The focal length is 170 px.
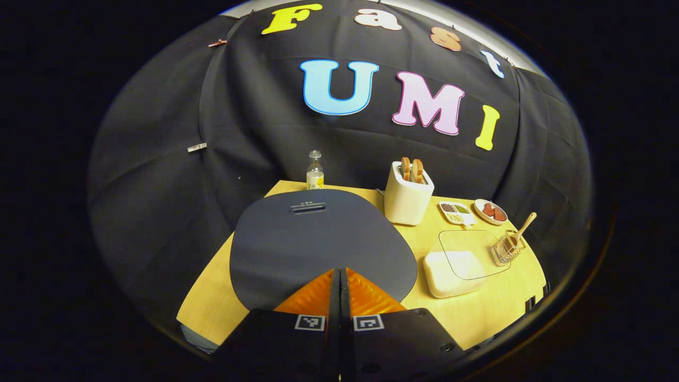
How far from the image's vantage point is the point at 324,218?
22.4 cm

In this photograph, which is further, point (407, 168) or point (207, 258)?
point (207, 258)

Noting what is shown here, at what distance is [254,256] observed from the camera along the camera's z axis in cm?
16.7

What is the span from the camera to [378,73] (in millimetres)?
527

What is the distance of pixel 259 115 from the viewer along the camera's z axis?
1.970 feet

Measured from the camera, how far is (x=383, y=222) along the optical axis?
216 mm

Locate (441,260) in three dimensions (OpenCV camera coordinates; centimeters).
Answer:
(25.7, 19.0, 34.6)

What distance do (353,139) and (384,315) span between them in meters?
0.70

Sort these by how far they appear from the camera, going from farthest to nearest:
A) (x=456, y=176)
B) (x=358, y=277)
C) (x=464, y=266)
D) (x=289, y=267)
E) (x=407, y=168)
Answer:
(x=456, y=176) > (x=407, y=168) > (x=464, y=266) > (x=289, y=267) > (x=358, y=277)

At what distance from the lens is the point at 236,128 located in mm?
616

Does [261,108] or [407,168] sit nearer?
[407,168]

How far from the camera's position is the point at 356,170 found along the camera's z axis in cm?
74.8

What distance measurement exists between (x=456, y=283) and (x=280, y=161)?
0.80 meters

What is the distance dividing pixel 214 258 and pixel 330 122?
2.229 ft

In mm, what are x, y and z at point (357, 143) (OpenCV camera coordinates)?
(74, -248, 688)

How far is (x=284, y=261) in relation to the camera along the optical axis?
0.542ft

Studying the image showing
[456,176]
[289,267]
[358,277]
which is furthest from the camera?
[456,176]

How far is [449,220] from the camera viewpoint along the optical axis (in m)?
0.54

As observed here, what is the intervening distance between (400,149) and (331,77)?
1.531 feet

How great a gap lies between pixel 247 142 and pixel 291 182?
300 mm

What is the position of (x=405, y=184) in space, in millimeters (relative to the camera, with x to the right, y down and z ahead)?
(188, -34, 459)

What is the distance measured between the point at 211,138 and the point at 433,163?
1.09 meters

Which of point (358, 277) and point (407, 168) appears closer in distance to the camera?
point (358, 277)
